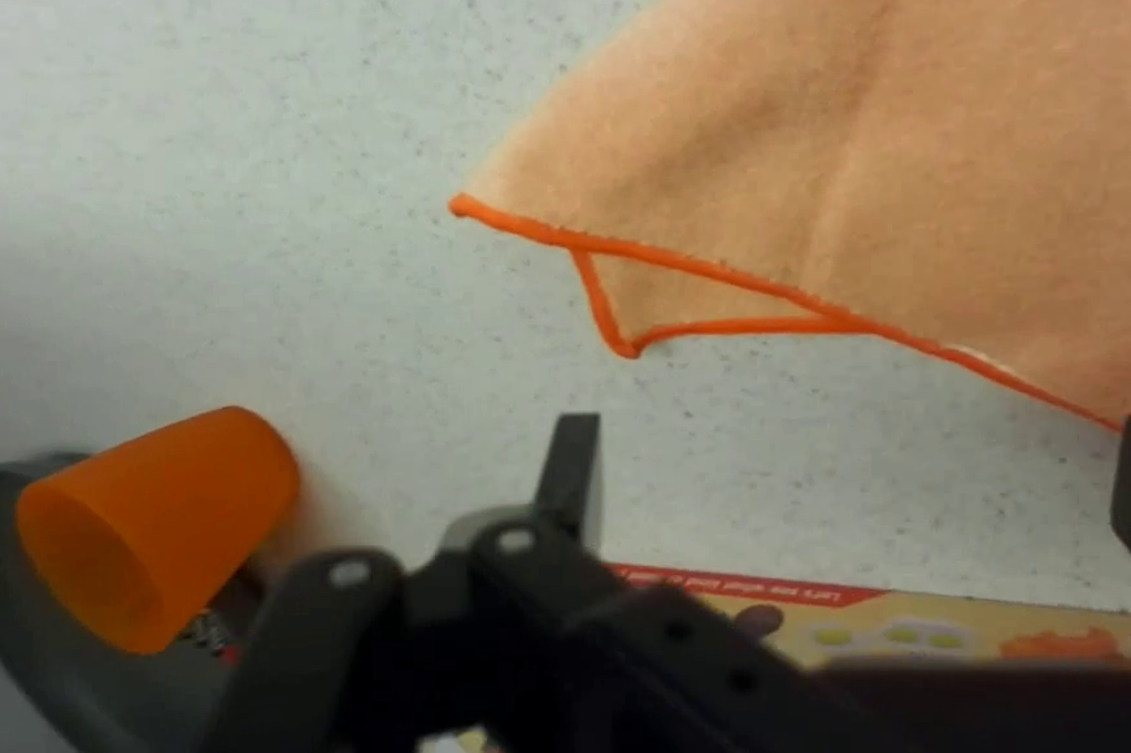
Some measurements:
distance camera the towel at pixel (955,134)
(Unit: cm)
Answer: 22.8 centimetres.
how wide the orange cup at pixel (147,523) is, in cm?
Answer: 6.6 centimetres.
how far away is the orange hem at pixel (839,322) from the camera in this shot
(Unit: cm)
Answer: 26.5 centimetres.
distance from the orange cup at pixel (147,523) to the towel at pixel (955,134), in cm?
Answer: 30.2 centimetres.
